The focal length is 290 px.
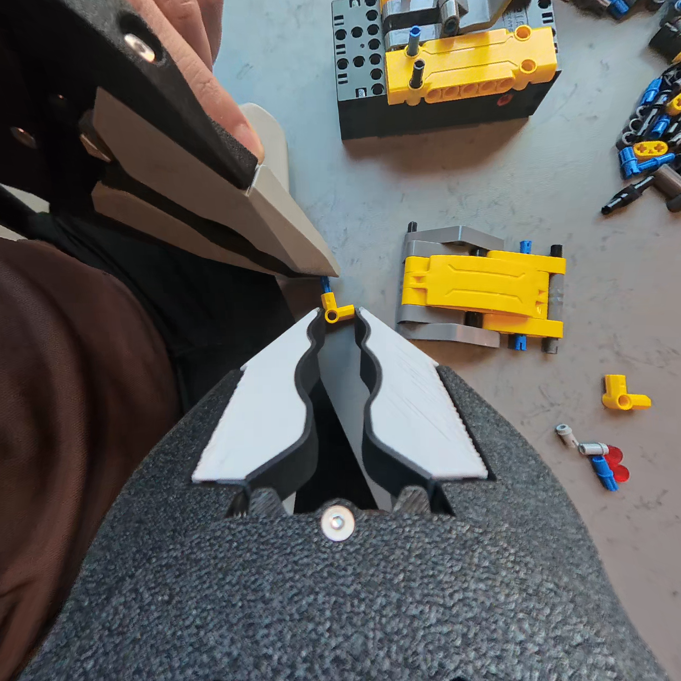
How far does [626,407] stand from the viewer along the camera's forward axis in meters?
0.132

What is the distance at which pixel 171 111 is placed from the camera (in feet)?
0.241

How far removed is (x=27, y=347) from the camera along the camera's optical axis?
0.557 ft

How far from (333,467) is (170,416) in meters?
0.165

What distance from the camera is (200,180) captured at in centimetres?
9.3

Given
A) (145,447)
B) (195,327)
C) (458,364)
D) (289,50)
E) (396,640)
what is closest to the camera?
(396,640)

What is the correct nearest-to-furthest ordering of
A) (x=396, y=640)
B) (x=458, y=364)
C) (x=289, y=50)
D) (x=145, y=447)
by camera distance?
(x=396, y=640), (x=458, y=364), (x=289, y=50), (x=145, y=447)

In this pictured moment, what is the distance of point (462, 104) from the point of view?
0.145 m

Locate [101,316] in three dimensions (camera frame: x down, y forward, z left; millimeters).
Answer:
(-19, 220, 184)

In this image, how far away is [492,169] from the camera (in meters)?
0.156

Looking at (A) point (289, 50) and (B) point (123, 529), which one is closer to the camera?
(B) point (123, 529)

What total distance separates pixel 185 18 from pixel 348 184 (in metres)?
0.091

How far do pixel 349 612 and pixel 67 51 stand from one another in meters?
0.124

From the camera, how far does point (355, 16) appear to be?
14.3 cm

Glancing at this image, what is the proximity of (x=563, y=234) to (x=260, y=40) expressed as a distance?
211 millimetres

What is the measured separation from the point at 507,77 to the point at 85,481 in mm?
315

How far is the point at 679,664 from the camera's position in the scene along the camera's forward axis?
127mm

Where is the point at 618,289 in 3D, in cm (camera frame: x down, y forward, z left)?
(-2.6, 14.5, -14.1)

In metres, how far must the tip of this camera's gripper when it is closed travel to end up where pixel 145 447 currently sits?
0.187

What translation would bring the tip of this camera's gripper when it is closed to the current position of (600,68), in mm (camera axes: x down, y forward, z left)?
(-134, 3, -142)

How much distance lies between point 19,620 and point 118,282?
0.235 meters

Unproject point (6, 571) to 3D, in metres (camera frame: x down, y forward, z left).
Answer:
(0.123, 0.153, 0.178)

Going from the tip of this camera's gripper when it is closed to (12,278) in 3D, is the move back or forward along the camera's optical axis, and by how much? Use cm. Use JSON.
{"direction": "forward", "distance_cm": 3.0}

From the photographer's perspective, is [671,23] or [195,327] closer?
[671,23]

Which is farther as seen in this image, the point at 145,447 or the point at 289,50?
the point at 145,447

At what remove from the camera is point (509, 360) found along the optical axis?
146 mm

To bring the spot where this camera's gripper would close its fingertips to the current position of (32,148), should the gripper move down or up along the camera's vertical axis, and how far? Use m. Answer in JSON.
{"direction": "up", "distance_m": 0.045}
